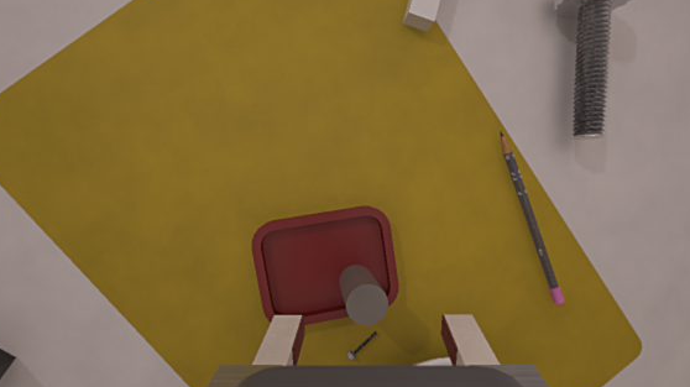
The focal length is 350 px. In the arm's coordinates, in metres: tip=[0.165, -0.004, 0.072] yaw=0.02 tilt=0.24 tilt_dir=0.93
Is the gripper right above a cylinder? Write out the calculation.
Cylinder: pixel (362, 296)
Where the gripper would land: (359, 295)
Offset right in the picture ≈ 0.002 m
Offset up in the picture ≈ -0.001 m
Picture right, in the arm's axes = (cos(yaw), sin(yaw)) = (cos(0.02), sin(0.02)) = (1.000, 0.020)
Picture up, in the arm's axes = (-sin(yaw), cos(yaw)) = (-0.020, 1.000)
Move = offset right * picture right + offset up * picture up = 0.002 * (1.000, 0.020) + (-0.001) * (-0.020, 1.000) = (0.002, -0.001) m
New position = tip + move = (0.165, -0.004) + (0.002, -0.001) = (0.167, -0.005) m
Distance to move = sqrt(0.002^2 + (-0.001)^2) = 0.002 m
Lined up (within 0.02 m)? 0.002 < 0.02, so yes
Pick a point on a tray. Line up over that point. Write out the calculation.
Tray: pixel (319, 261)
Where the gripper would land: (359, 295)
Offset right in the picture ≈ -0.022 m
Offset up in the picture ≈ 0.009 m
Picture right, in the arm's axes = (cos(yaw), sin(yaw)) = (cos(0.02), sin(0.02)) = (1.000, 0.020)
Picture up, in the arm's axes = (-sin(yaw), cos(yaw)) = (-0.020, 1.000)
Move = offset right * picture right + offset up * picture up = -0.022 * (1.000, 0.020) + 0.009 * (-0.020, 1.000) = (-0.022, 0.009) m
New position = tip + move = (0.165, -0.004) + (-0.022, 0.009) = (0.143, 0.005) m
Distance to move = sqrt((-0.022)^2 + 0.009^2) = 0.024 m
Lined up to begin with (within 0.02 m)? 0.024 >= 0.02, so no
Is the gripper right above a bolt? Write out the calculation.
Bolt: pixel (354, 352)
Where the gripper would land: (359, 295)
Offset right in the picture ≈ 0.002 m
Offset up in the picture ≈ -0.060 m
Picture right, in the arm's axes = (cos(yaw), sin(yaw)) = (cos(0.02), sin(0.02)) = (1.000, 0.020)
Picture up, in the arm's axes = (-sin(yaw), cos(yaw)) = (-0.020, 1.000)
Move = offset right * picture right + offset up * picture up = 0.002 * (1.000, 0.020) + (-0.060) * (-0.020, 1.000) = (0.003, -0.060) m
New position = tip + move = (0.165, -0.004) + (0.003, -0.060) = (0.168, -0.064) m
Distance to move = sqrt(0.003^2 + (-0.060)^2) = 0.060 m
Lined up (within 0.02 m)? 0.060 >= 0.02, so no
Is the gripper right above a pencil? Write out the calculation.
Pencil: pixel (532, 221)
Where the gripper would land: (359, 295)
Offset right in the picture ≈ 0.139 m
Offset up in the picture ≈ 0.034 m
Picture right, in the arm's axes = (cos(yaw), sin(yaw)) = (cos(0.02), sin(0.02)) = (1.000, 0.020)
Picture up, in the arm's axes = (-sin(yaw), cos(yaw)) = (-0.020, 1.000)
Move = offset right * picture right + offset up * picture up = 0.139 * (1.000, 0.020) + 0.034 * (-0.020, 1.000) = (0.138, 0.037) m
New position = tip + move = (0.165, -0.004) + (0.138, 0.037) = (0.303, 0.033) m
Distance to move = sqrt(0.138^2 + 0.037^2) = 0.143 m
Lined up (within 0.02 m)? 0.143 >= 0.02, so no
